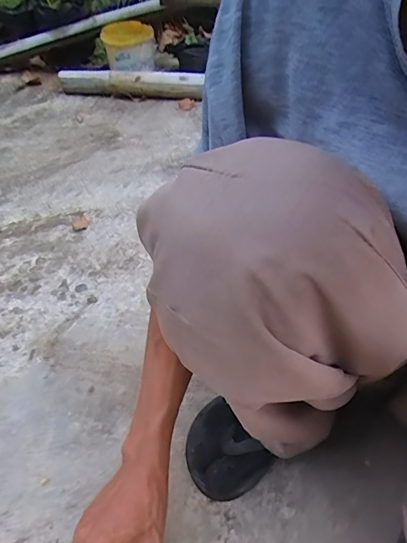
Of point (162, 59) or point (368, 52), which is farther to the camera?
point (162, 59)

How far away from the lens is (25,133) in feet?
3.804

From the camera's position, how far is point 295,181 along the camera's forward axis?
6.40 inches

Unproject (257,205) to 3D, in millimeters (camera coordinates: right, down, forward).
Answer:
(22, -26, 161)

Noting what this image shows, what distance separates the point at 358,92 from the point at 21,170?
0.976 m

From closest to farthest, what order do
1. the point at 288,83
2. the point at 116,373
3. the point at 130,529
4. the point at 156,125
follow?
the point at 288,83, the point at 130,529, the point at 116,373, the point at 156,125

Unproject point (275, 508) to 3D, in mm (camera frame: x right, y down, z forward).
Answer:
(85, 282, 477)

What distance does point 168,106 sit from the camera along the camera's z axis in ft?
4.046

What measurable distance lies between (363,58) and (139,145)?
95.4 centimetres

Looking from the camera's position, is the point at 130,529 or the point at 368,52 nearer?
the point at 368,52

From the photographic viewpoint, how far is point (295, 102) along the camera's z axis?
0.771 feet

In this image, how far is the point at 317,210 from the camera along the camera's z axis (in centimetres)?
15.6

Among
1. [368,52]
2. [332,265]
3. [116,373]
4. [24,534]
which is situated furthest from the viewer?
[116,373]

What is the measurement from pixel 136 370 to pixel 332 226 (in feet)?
1.667

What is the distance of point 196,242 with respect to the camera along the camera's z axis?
16.5 centimetres

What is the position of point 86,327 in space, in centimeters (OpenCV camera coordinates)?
(-19.3, 9.3, 66.5)

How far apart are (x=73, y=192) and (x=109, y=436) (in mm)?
592

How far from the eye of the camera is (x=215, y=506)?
0.480m

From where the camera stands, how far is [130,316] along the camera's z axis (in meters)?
0.682

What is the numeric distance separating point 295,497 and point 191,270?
0.432 m

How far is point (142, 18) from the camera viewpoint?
4.251 feet

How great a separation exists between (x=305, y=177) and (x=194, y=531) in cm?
45.6

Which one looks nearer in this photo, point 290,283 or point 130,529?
point 290,283
